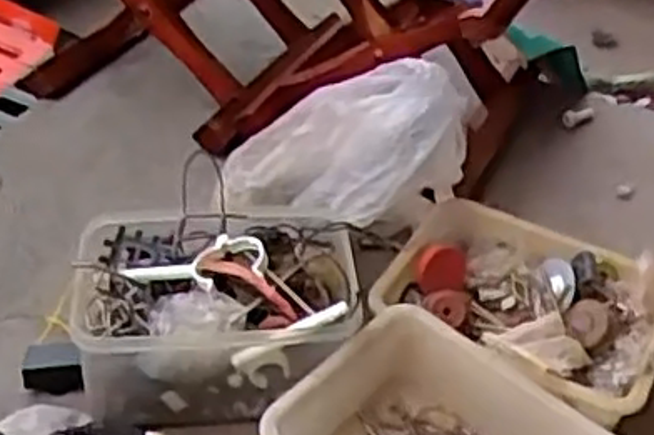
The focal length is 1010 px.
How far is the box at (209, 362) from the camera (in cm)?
76.1
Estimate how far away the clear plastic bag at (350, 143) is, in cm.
84.1
